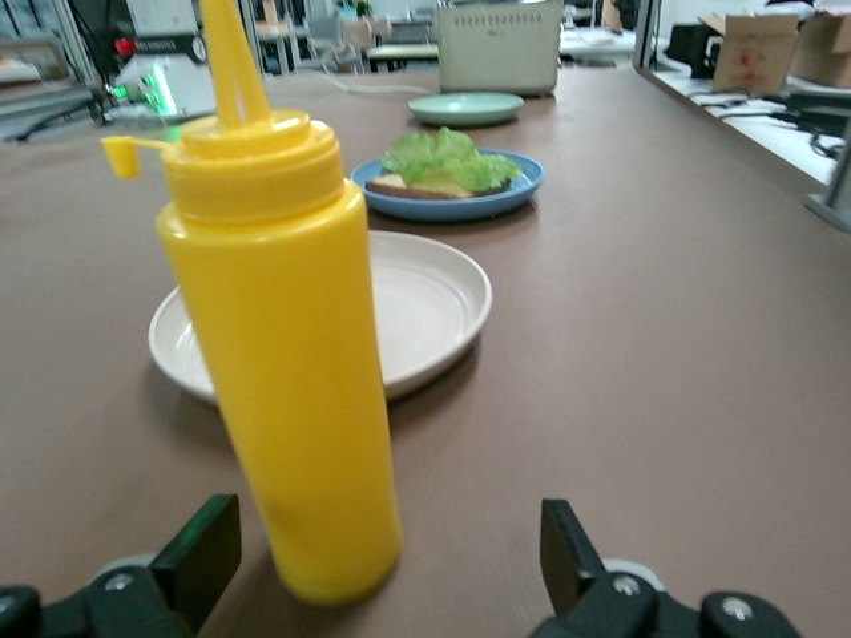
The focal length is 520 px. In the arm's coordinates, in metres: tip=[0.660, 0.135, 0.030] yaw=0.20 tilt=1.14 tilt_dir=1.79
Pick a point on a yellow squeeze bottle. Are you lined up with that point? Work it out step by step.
Yellow squeeze bottle: at (263, 233)
Spot straight below the gripper: (404, 581)
Gap right in the image: about -0.019 m
Gap up in the image: about -0.004 m
Image right, in the arm's axes = (cos(yaw), sin(yaw)) = (cos(0.20), sin(0.20)) = (0.980, 0.199)
Image up, in the arm's axes = (-sin(yaw), cos(yaw)) = (-0.199, 0.980)
Move = gap right * image right + gap up * image up = -0.019 * (0.980, 0.199) + (-0.004) * (-0.199, 0.980) = (-0.018, -0.008) m
New position = tip + move = (0.660, 0.135) + (-0.018, -0.008) = (0.642, 0.127) m
Distance to move = sqrt((-0.018)^2 + (-0.008)^2) = 0.01970 m
Lined up (within 0.02 m)? 0.01970 < 0.02, so yes
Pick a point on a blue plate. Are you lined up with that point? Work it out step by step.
Blue plate: at (486, 206)
Spot straight below the gripper: (404, 581)
Gap right in the image: about 0.067 m
Gap up in the image: about 0.333 m
Image right, in the arm's axes = (cos(yaw), sin(yaw)) = (cos(0.20), sin(0.20)) = (0.980, 0.199)
Image up, in the arm's axes = (-sin(yaw), cos(yaw)) = (-0.199, 0.980)
Move = gap right * image right + gap up * image up = 0.067 * (0.980, 0.199) + 0.333 * (-0.199, 0.980) = (-0.001, 0.340) m
New position = tip + move = (0.660, 0.135) + (-0.001, 0.340) = (0.659, 0.475) m
Distance to move = sqrt((-0.001)^2 + 0.340^2) = 0.340 m
Lined up (within 0.02 m)? 0.340 >= 0.02, so no
